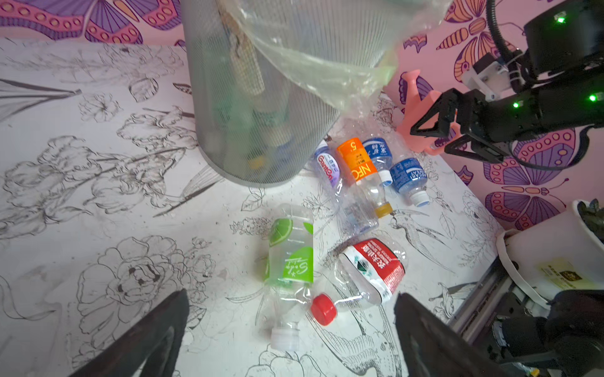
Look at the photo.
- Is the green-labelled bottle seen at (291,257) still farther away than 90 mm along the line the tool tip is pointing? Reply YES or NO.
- YES
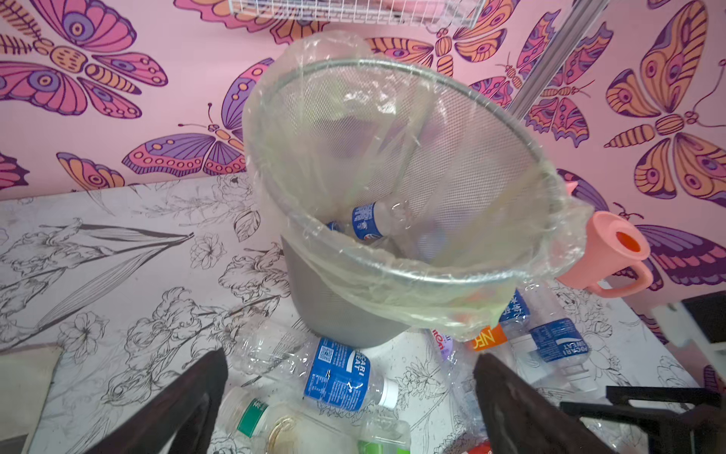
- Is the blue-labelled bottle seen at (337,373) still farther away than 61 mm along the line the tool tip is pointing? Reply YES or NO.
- YES
